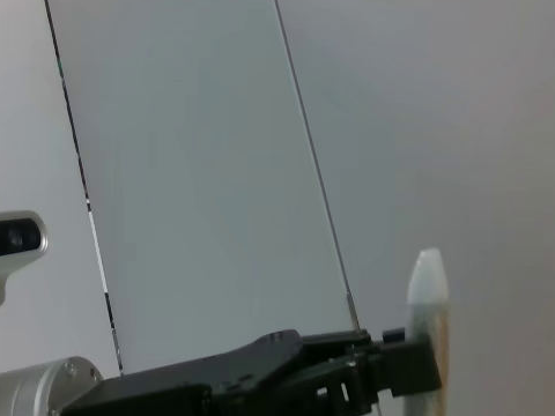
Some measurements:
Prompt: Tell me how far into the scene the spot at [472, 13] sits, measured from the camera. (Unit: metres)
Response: 0.54

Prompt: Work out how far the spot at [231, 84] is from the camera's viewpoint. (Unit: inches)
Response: 28

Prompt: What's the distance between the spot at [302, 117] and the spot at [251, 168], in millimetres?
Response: 86

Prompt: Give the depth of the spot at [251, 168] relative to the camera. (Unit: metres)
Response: 0.71

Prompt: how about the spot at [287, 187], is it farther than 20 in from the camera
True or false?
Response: true

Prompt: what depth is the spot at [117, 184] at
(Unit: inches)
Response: 35

